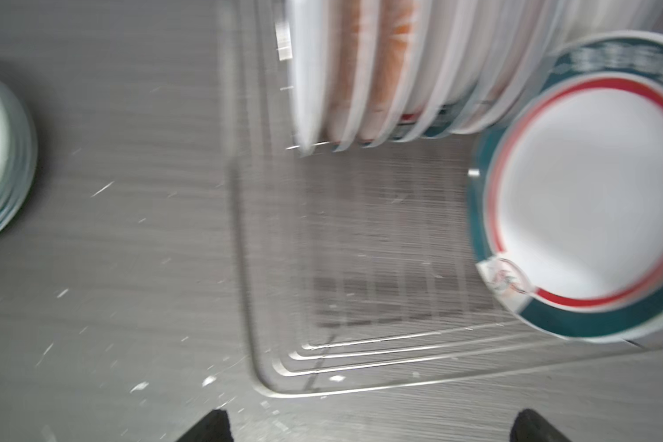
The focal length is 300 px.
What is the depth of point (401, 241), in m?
0.32
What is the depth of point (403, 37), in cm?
17.6
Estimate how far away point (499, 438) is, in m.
0.29
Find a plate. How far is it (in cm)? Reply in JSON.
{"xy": [406, 46], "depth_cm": 17.8}
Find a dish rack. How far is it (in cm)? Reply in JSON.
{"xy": [371, 307], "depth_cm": 31.4}
